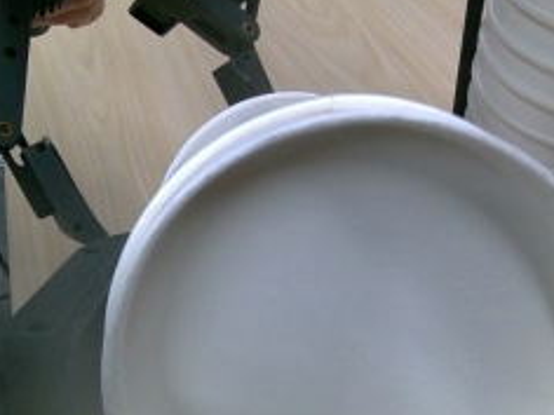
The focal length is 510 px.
more distant of the spot at [41, 395] / the spot at [62, 50]: spot at [62, 50]
the spot at [409, 8] z distance from camera (mm): 387
sensor-to-spot at [55, 369] distance (mm): 65
shallower of the spot at [451, 64] and the spot at [332, 8]: spot at [451, 64]
